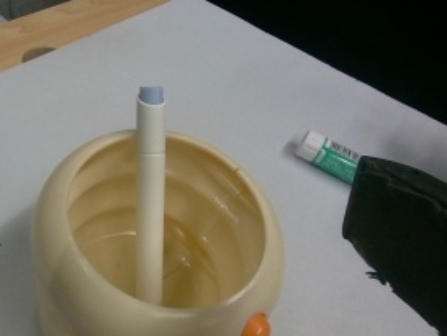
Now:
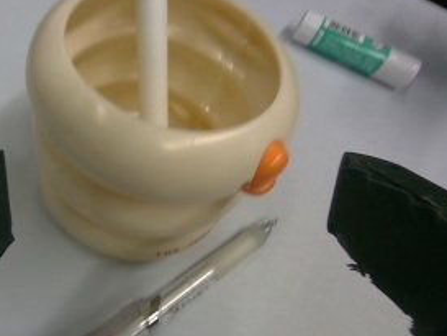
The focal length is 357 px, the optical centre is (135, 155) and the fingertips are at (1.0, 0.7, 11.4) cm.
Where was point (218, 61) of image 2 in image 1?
[214, 200]
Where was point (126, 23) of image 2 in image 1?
[129, 166]
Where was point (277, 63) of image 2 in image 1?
[263, 221]
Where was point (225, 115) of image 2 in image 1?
[221, 248]
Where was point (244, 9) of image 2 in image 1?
[237, 166]
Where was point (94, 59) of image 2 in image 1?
[98, 190]
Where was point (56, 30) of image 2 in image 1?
[64, 184]
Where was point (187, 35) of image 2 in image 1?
[186, 176]
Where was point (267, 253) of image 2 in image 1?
out of view
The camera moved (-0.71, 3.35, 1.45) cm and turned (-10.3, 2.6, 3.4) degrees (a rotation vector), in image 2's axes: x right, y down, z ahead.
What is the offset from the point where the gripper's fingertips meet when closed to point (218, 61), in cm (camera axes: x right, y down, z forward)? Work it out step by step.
Match in image 1: (214, 200)
Lens distortion: small
With the camera's turn undone = (214, 200) rotated by (10.3, -2.6, -3.4) degrees = (197, 131)
Shift in y = 131 - 61 = 70 px
Pixels from centre = 131 - 155 = -24 px
Depth = (focal length · move down - pixels from centre · move ahead) / shift = (357 · 3.35 - (-24) · 1.45) / 70 = (1195.95 - (-34.8)) / 70 = 1230.75 / 70 = 17.6 cm
Right of the camera = (x - centre x) · depth / focal length = (218 - 135) · 17.6 / 357 = 4.1 cm
Down from the camera = (y - centre y) · depth / focal length = (61 - 155) · 17.6 / 357 = -4.6 cm
Offset = (right, down, depth) - fingertips = (4.1, -4.6, 17.6) - (1.0, 0.7, 11.4) = (3.1, -5.3, 6.2) cm
Between the fingers? no
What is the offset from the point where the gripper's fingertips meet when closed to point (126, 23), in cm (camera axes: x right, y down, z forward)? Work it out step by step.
Match in image 1: (129, 166)
Lens distortion: small
With the camera's turn undone = (129, 166) rotated by (10.3, -2.6, -3.4) degrees = (111, 102)
Shift in y = 102 - 23 = 79 px
Pixels from centre = 102 - 155 = -53 px
Depth = (focal length · move down - pixels from centre · move ahead) / shift = (357 · 3.35 - (-53) · 1.45) / 79 = (1195.95 - (-76.85)) / 79 = 1272.8 / 79 = 16.1 cm
Right of the camera = (x - centre x) · depth / focal length = (126 - 135) · 16.1 / 357 = -0.4 cm
Down from the camera = (y - centre y) · depth / focal length = (23 - 155) · 16.1 / 357 = -6.0 cm
Offset = (right, down, depth) - fingertips = (-0.4, -6.0, 16.1) - (1.0, 0.7, 11.4) = (-1.4, -6.7, 4.7) cm
Between the fingers? no
